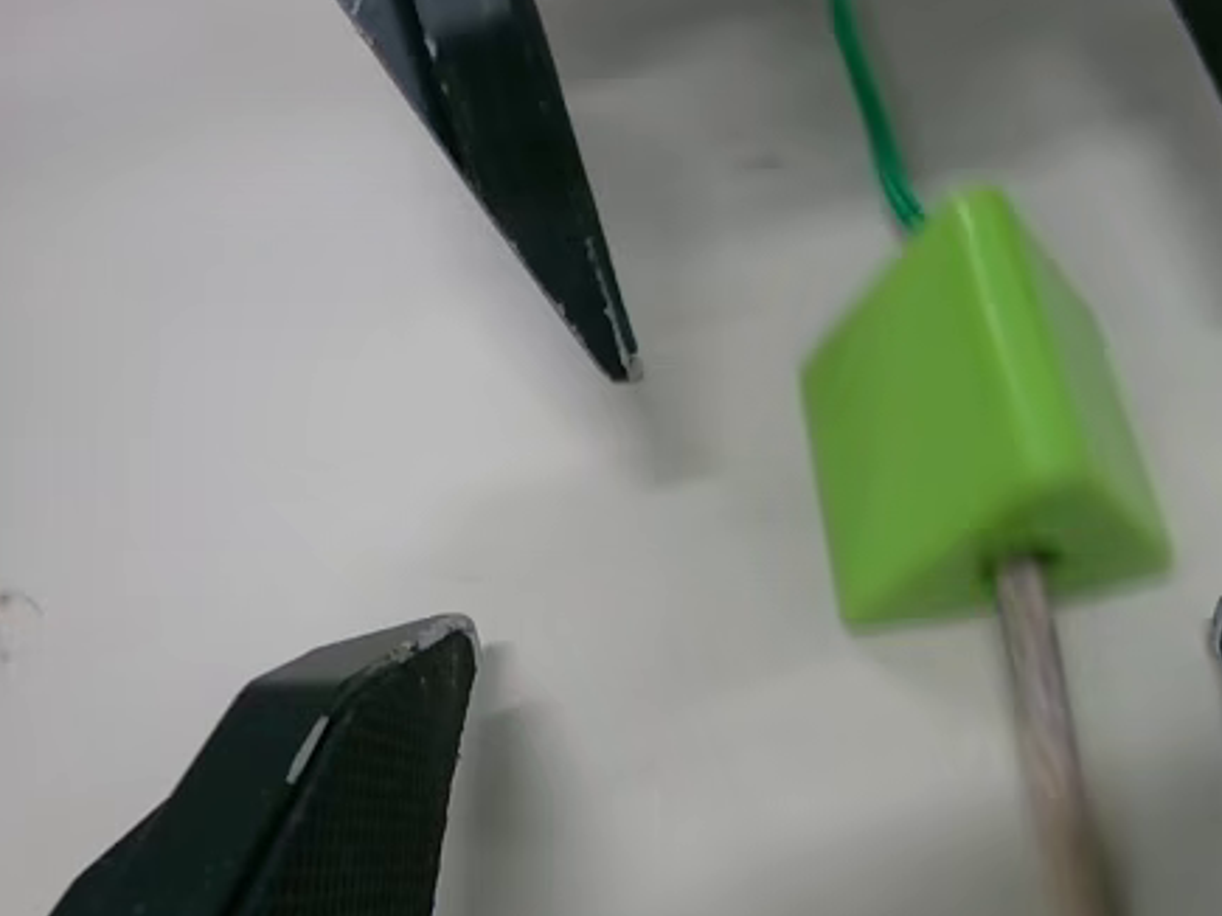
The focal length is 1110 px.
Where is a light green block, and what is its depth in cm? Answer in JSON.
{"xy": [973, 439], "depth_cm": 9.1}
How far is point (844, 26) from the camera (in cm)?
12.9
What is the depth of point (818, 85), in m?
0.130
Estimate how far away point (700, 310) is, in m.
0.122
